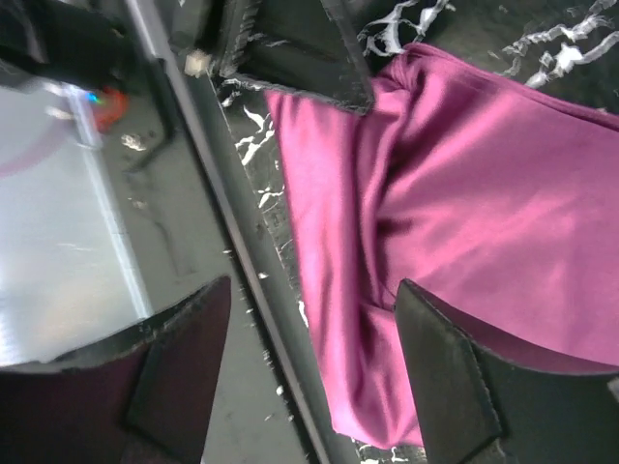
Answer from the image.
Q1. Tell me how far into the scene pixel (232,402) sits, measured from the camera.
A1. about 0.300 metres

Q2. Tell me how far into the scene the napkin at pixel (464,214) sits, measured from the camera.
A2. about 0.203 metres

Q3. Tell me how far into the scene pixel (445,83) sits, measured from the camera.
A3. about 0.197 metres

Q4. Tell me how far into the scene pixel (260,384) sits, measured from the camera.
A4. about 0.286 metres

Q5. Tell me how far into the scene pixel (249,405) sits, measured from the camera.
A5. about 0.293 metres

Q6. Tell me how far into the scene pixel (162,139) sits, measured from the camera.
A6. about 0.309 metres

